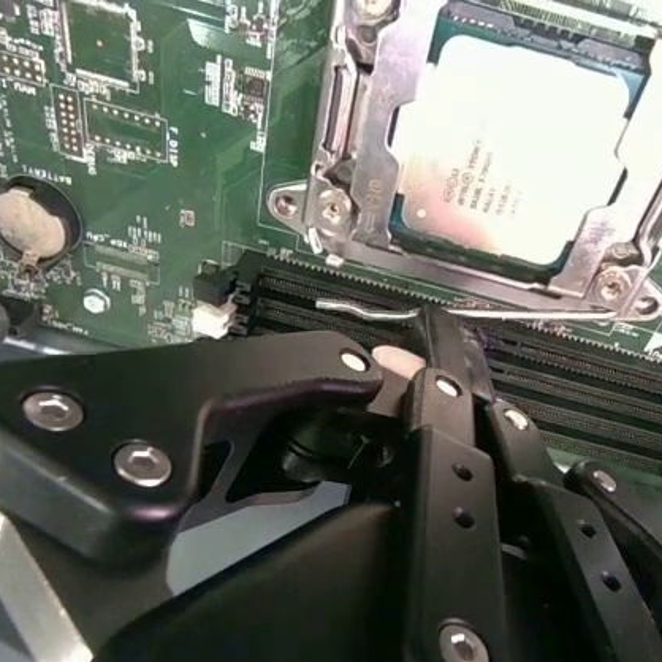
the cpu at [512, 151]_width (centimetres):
4.9
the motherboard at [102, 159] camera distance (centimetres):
15.6
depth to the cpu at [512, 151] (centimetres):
13.3
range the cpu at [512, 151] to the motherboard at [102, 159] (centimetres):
10.2
